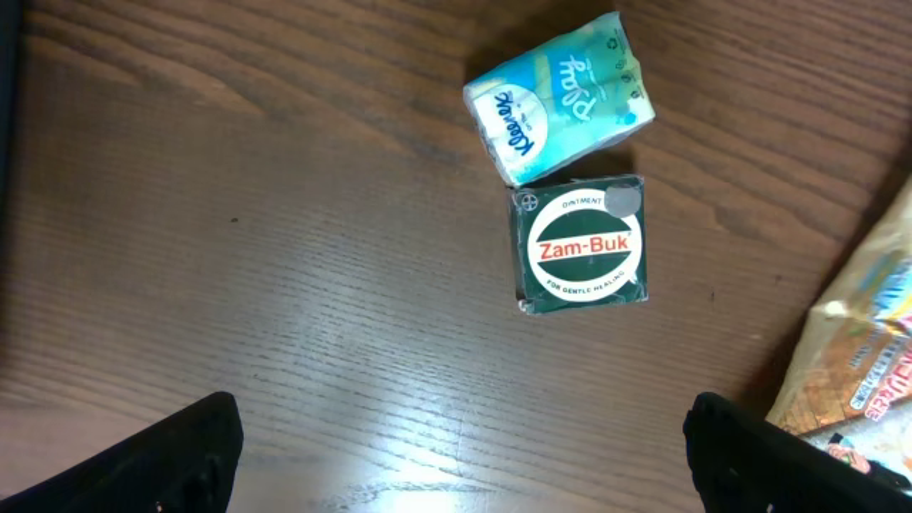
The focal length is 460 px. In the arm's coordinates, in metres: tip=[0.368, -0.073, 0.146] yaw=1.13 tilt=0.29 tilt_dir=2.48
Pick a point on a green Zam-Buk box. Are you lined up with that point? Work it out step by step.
Green Zam-Buk box: pixel (577, 228)
Spot straight below the gripper: (439, 270)
Error right in the picture ≈ 0.065 m
Error up in the picture ≈ 0.025 m
Picture right, in the arm's axes = (cos(yaw), sin(yaw)) = (cos(1.13), sin(1.13)) = (0.427, 0.904)
Picture up, in the arm's axes = (-sin(yaw), cos(yaw)) = (-0.904, 0.427)
Move = error right * picture right + error up * picture up = 0.065 * (0.427, 0.904) + 0.025 * (-0.904, 0.427) = (0.005, 0.069) m
Goal = tip + move = (0.368, -0.073) + (0.005, 0.069) = (0.373, -0.004) m
Length of the move = sqrt(0.005^2 + 0.069^2) = 0.069 m
Lined up (within 0.02 m)? 0.069 >= 0.02, so no
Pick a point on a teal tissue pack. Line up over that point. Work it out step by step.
Teal tissue pack: pixel (559, 101)
Spot straight below the gripper: (439, 270)
Error right in the picture ≈ 0.051 m
Error up in the picture ≈ 0.082 m
Picture right, in the arm's axes = (cos(yaw), sin(yaw)) = (cos(1.13), sin(1.13)) = (0.427, 0.904)
Picture up, in the arm's axes = (-sin(yaw), cos(yaw)) = (-0.904, 0.427)
Move = error right * picture right + error up * picture up = 0.051 * (0.427, 0.904) + 0.082 * (-0.904, 0.427) = (-0.052, 0.081) m
Goal = tip + move = (0.368, -0.073) + (-0.052, 0.081) = (0.316, 0.008) m
Length of the move = sqrt((-0.052)^2 + 0.081^2) = 0.096 m
Lined up already (within 0.02 m)? 0.096 >= 0.02, so no
